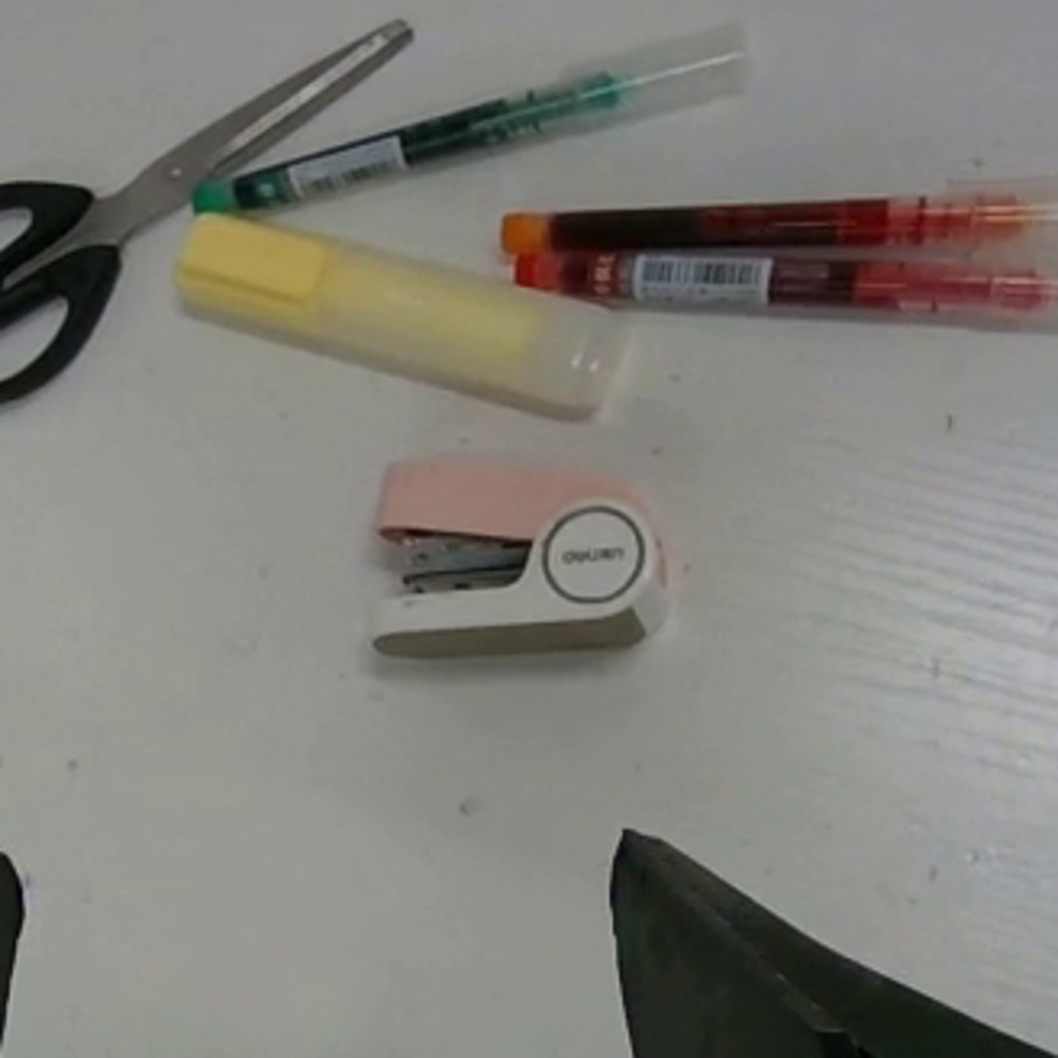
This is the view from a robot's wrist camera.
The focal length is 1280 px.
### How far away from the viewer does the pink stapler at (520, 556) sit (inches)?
10.7 inches

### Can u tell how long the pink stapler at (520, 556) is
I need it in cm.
5.8 centimetres

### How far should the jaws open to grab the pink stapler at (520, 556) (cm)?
4.0 centimetres

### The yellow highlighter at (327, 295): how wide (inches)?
1.0 inches

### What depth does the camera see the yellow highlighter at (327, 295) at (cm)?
30.7 centimetres

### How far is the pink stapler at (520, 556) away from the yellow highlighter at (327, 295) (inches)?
3.4 inches

